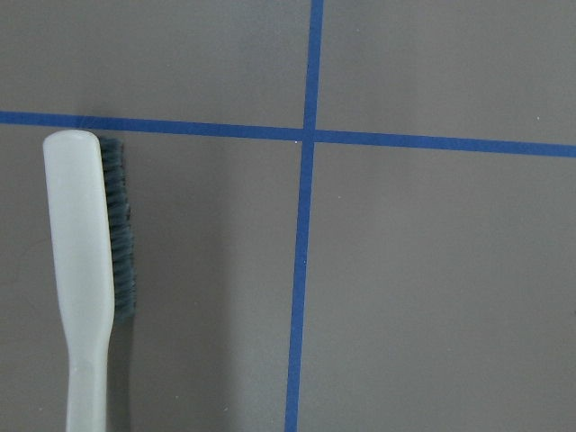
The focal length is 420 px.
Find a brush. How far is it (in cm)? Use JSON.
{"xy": [88, 209], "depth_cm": 28.6}
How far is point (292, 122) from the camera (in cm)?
33.4
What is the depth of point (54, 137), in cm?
28.0
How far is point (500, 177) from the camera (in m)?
0.337
